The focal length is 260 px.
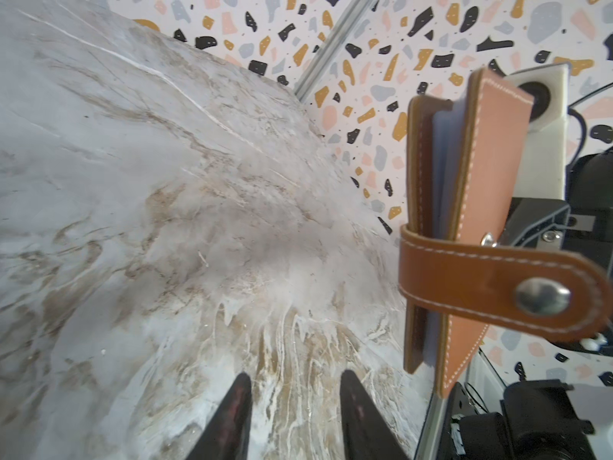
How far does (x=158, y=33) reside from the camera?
43.5 cm

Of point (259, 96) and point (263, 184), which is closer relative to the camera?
point (263, 184)

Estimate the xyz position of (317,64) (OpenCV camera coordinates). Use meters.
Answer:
(0.028, -0.418, 0.728)

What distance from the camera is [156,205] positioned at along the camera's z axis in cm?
25.9

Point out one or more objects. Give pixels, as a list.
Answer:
- metal stud (487, 239)

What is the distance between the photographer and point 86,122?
0.257m

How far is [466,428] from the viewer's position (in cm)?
35.8

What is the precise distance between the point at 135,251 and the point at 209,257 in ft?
0.221

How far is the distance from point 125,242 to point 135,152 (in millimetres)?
109

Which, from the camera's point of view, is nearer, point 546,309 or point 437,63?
point 546,309

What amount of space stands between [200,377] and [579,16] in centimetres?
78.9

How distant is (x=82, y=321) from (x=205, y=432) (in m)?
0.169

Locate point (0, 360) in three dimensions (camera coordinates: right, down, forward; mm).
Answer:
(-176, 70, 138)

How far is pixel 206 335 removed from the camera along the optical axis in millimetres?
222

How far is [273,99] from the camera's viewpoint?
1.999 ft

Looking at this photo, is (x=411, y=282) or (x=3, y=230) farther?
(x=3, y=230)

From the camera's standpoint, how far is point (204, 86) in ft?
1.452

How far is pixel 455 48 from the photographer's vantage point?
59.2cm
